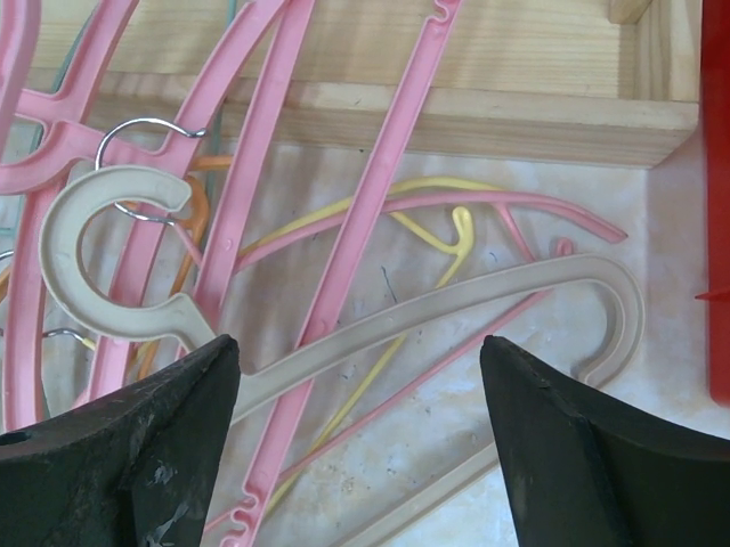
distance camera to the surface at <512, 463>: 118 millimeters
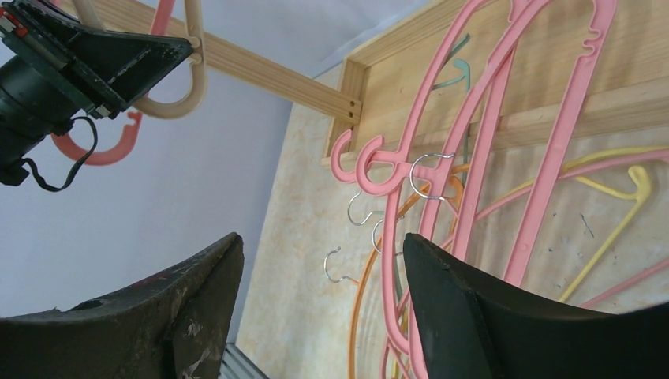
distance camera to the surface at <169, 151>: 825 millimeters
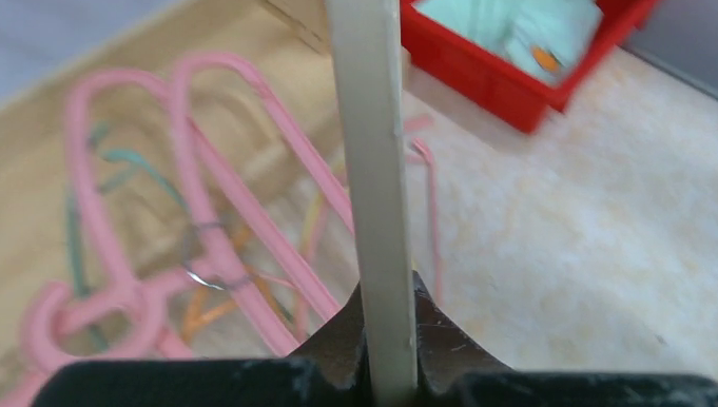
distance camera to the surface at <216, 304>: 349 millimeters
